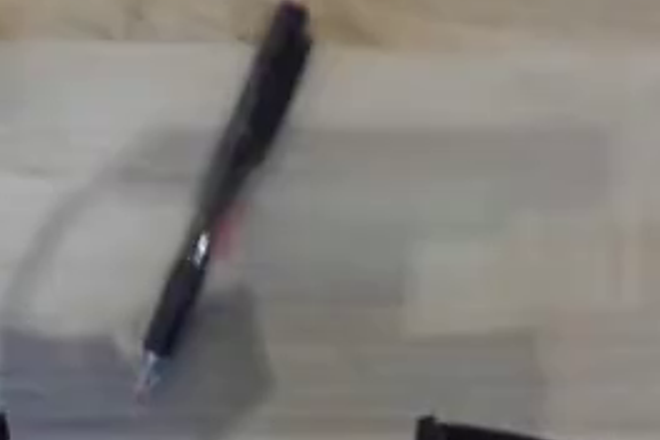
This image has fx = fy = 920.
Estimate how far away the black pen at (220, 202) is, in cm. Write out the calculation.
Actual size ≈ 14.2 cm
Edge pixels: (139, 394), (304, 7)
Apparent size = √((304 − 139)² + (394 − 7)²) = 421 px
Distance = focal length × actual size ÷ apparent size = 920 × 14.2 ÷ 421 = 31.0 cm
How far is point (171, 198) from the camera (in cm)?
31.6
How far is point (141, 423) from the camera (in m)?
0.324
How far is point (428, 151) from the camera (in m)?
0.319
